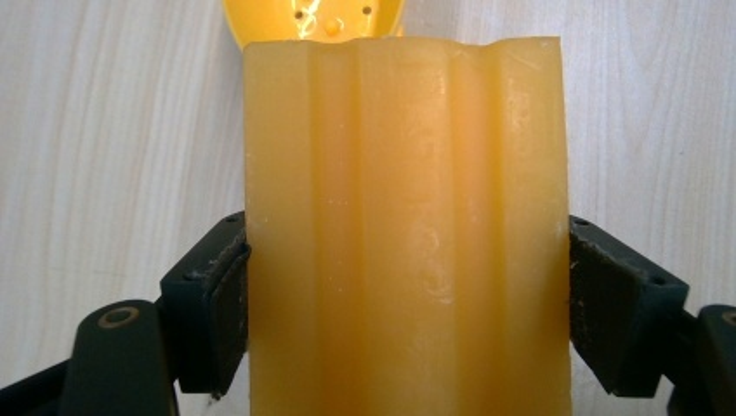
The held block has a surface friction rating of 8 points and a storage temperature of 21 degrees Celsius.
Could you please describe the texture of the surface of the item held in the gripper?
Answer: It has smooth, shallow grooves running along its length.
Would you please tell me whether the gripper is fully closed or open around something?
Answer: Open around an object
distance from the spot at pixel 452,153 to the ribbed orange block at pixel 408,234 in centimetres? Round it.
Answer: roughly 2 cm
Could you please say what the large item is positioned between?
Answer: The two black gripper fingers
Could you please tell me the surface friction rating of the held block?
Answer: The held block's surface friction rating is 8 points.
